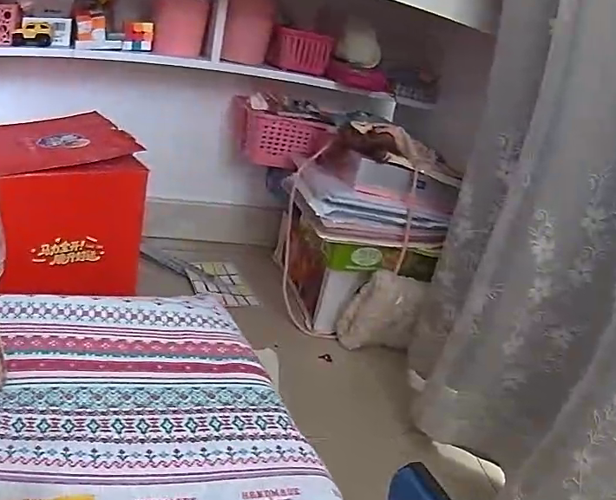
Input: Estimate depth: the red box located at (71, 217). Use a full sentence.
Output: In camera coordinates, the red box located at (71, 217) has a depth of 0.773 m.
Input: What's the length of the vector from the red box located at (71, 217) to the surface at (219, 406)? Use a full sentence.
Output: The actual distance between the red box located at (71, 217) and the surface at (219, 406) is close to 0.513 m.
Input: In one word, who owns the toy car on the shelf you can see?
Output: Unknown
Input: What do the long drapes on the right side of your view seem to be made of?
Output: Semi-sheer fabric with embroidery
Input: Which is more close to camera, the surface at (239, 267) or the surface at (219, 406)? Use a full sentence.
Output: For the surface at (239, 267) versus the surface at (219, 406), closer to the camera is the surface at (219, 406).
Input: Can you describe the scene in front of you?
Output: You are looking at a corner of a lived-in room with a patterned cushion or cover in the foreground and a big red box with gold Chinese writing behind it. A white shelf along the wall holds toys and pink containers, and below it there is a pile of papers and boxes on the tiled floor. Grey curtains with a floral pattern hang on the right.
